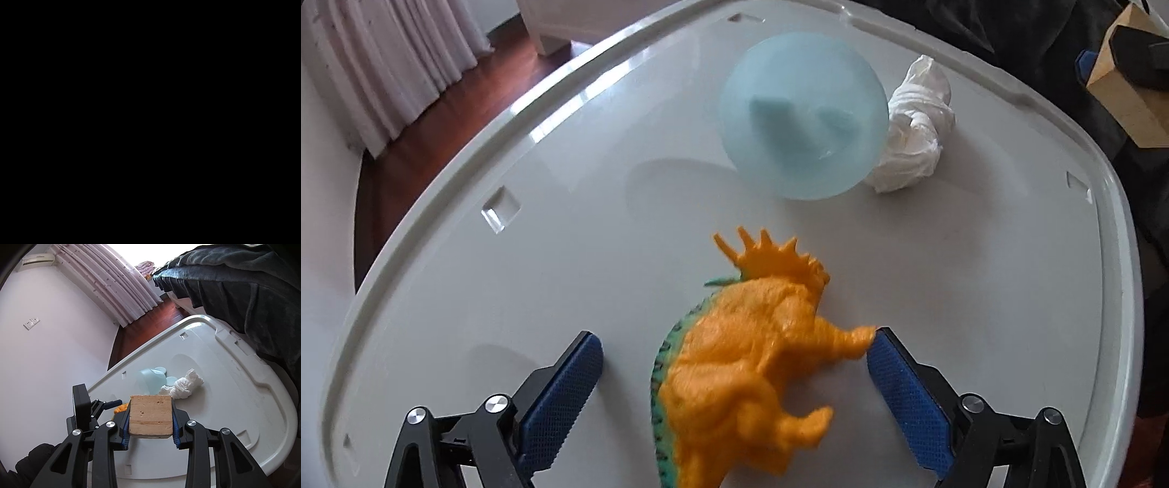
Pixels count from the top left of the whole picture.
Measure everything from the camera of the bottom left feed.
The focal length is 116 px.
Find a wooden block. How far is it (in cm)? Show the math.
Location: (151, 417)
Endpoints: (129, 413), (172, 417)
Apparent size = sqrt((172 - 129)^2 + (417 - 413)^2) = 43 px
Real size: about 3.2 cm
Depth = focal length * real size / apparent size = 116 * 3.2 / 43 = 8.6 cm
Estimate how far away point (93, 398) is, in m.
0.428
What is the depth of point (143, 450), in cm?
19.5
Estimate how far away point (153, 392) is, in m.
0.211
